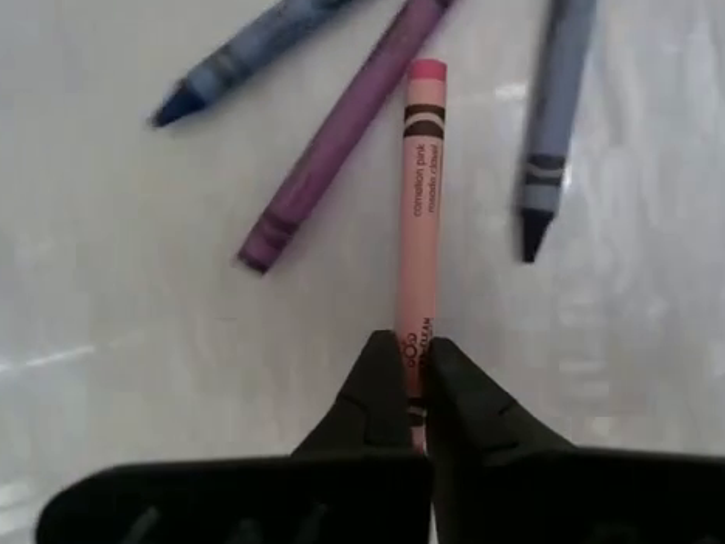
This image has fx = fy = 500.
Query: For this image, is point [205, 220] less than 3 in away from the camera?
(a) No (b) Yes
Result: a
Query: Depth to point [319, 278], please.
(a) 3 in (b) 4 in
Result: b
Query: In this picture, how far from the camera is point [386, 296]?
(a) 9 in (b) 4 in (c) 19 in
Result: b
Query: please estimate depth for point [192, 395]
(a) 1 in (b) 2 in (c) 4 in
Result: c
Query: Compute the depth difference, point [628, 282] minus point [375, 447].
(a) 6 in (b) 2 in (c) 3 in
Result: b
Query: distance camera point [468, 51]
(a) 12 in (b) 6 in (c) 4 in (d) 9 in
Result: c
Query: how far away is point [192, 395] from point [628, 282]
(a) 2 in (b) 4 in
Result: b
